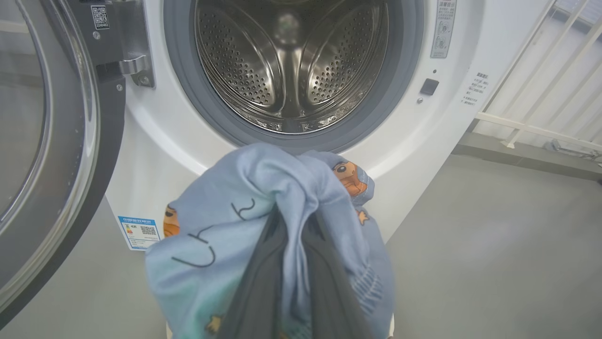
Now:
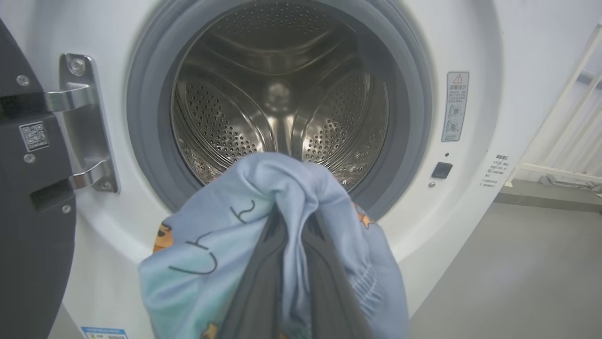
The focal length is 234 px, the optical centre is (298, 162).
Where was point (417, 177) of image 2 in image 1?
[407, 93]
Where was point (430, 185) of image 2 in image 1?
[418, 101]
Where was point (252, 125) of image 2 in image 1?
[262, 58]
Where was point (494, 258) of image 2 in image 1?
[481, 204]
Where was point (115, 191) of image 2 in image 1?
[152, 86]
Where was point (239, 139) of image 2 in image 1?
[248, 72]
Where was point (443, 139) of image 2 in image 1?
[432, 55]
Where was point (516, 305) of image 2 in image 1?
[494, 242]
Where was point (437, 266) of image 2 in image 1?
[419, 181]
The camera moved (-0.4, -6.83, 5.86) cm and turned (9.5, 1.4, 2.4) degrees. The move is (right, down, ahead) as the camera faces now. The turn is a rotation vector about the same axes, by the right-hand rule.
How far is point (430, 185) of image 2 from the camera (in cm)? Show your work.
Match in image 1: (418, 101)
Lens distortion: small
Corrected for the turn = (418, 101) rotated by (-9.5, -1.4, -2.4) degrees = (406, 137)
Disparity in y = 137 - 185 = -48 px
Pixels from centre = 137 - 162 = -25 px
Depth = (focal length * move down - pixels from centre * move ahead) / disparity = (234 * (-6.83) - (-25) * 5.86) / (-48) = (-1598.22 - (-146.5)) / (-48) = -1451.72 / (-48) = 30.2 cm
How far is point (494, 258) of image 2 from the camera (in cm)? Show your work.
Match in image 1: (481, 204)
Lens distortion: too large to triangulate
Estimated depth ~ 82.1 cm
